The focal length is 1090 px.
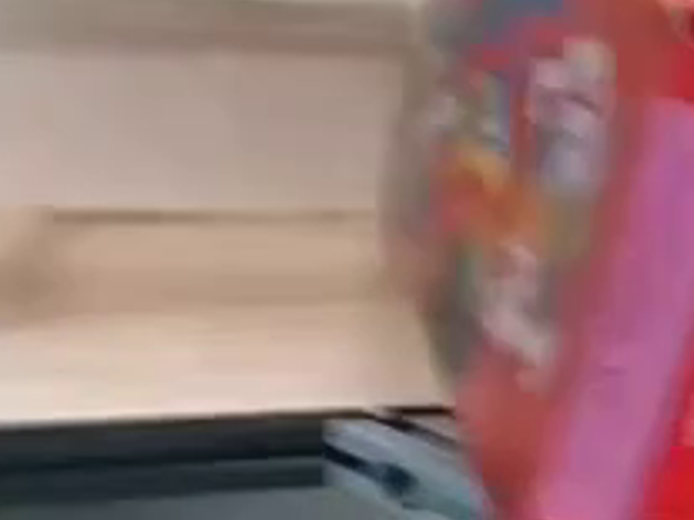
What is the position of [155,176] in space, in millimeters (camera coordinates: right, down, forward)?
(-37, -16, 238)

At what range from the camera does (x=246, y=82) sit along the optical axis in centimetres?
23.2

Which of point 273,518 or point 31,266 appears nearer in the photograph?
point 31,266

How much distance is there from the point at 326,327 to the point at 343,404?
21 millimetres

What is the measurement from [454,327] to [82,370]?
111 millimetres

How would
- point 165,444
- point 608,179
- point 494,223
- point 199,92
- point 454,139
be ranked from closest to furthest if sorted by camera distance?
1. point 608,179
2. point 494,223
3. point 454,139
4. point 199,92
5. point 165,444

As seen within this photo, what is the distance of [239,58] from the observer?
0.753 feet

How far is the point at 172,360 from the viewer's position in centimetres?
25.6

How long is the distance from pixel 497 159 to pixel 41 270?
117 millimetres

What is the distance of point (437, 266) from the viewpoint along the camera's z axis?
0.19 m

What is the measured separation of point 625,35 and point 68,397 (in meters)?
0.17

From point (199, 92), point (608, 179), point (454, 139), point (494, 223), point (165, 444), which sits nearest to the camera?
point (608, 179)

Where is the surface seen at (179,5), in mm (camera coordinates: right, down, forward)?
(-30, -48, 225)

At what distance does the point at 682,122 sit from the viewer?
112 mm

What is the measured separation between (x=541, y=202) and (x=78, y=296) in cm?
13.2

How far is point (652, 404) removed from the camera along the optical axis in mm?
122

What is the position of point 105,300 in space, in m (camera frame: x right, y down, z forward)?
(-0.049, 0.009, 0.248)

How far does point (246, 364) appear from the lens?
25.8 cm

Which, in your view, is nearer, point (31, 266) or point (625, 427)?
point (625, 427)

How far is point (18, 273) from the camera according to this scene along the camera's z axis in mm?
244

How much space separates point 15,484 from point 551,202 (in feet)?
0.54

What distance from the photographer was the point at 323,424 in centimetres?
26.6

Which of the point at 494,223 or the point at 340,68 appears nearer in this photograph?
the point at 494,223
